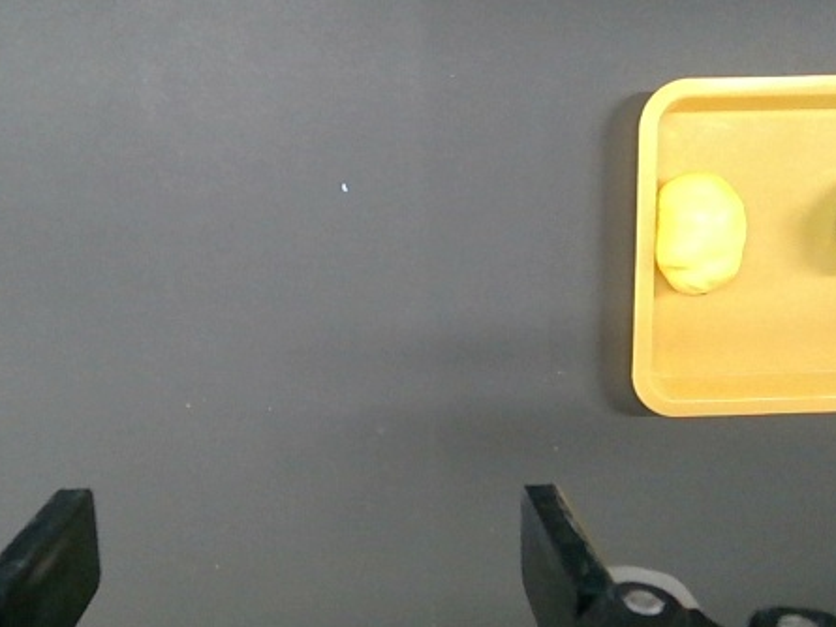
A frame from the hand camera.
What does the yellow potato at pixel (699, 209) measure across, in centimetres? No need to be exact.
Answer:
6 cm
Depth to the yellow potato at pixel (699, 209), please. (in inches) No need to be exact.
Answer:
21 in
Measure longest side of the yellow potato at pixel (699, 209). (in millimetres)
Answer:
90 mm
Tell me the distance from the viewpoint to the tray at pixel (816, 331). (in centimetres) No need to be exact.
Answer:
59 cm
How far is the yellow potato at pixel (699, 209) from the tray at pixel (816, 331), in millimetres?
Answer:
164 mm
